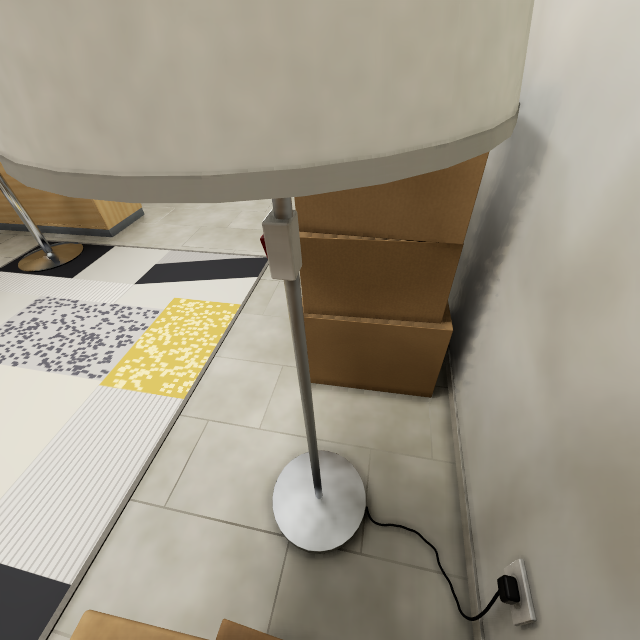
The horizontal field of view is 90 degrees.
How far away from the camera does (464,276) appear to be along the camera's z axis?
1.209 m

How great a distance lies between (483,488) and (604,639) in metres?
0.430

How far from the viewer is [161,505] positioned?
981mm

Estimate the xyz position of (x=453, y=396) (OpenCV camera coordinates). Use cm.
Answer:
(48.1, 27.6, 115.3)

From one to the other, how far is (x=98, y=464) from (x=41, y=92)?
1.272 meters

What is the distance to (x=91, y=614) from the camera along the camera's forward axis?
22.6cm

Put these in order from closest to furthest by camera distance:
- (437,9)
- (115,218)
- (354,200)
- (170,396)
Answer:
1. (437,9)
2. (354,200)
3. (170,396)
4. (115,218)

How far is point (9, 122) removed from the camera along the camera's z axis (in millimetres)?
159

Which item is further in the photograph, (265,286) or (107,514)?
(265,286)

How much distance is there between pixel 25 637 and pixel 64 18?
49.30 inches

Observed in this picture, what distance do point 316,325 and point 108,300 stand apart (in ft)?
4.432

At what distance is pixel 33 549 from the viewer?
0.905m

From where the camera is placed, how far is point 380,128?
146 mm

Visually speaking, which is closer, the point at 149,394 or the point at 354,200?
the point at 354,200

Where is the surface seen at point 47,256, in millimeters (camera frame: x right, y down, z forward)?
(-1782, -415, 2092)

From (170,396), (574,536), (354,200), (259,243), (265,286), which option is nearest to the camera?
(574,536)

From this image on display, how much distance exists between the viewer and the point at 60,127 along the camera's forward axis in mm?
145

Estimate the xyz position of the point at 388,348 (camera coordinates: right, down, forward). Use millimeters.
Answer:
(232, 96, 1083)

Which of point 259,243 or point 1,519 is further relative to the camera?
point 259,243

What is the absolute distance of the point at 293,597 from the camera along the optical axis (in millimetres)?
808

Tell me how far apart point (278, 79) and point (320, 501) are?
1.036m

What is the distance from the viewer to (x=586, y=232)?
49.3 cm

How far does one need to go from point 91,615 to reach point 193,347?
131.2 cm
